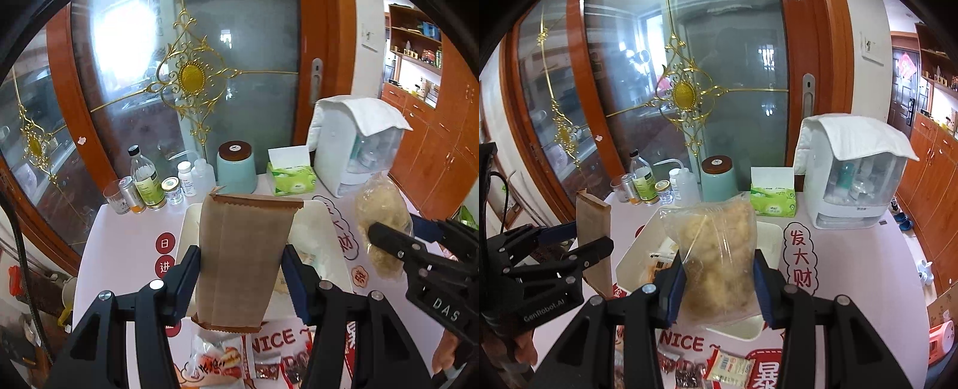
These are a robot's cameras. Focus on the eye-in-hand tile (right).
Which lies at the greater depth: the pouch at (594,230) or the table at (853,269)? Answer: table
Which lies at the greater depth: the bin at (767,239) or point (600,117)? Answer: point (600,117)
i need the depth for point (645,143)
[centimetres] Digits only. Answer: 56.5
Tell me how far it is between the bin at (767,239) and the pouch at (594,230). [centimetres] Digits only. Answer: 35.5
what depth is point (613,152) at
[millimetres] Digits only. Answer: 574
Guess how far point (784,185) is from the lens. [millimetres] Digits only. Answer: 485
